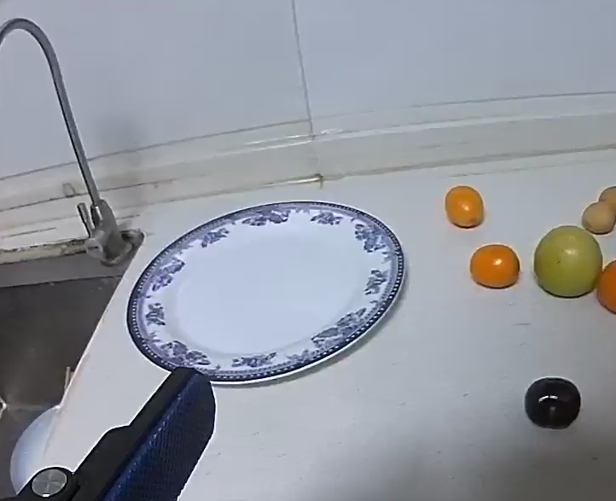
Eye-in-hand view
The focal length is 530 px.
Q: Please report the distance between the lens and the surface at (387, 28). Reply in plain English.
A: Close to 47.2 cm.
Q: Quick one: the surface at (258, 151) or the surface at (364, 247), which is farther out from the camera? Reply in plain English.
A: It would be the surface at (258, 151).
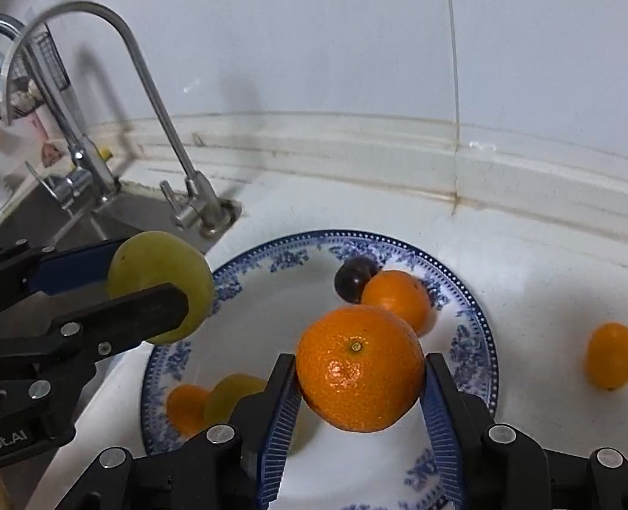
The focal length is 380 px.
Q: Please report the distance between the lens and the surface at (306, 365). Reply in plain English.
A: Close to 10.7 cm.
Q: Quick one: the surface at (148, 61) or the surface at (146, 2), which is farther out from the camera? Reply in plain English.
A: It would be the surface at (148, 61).
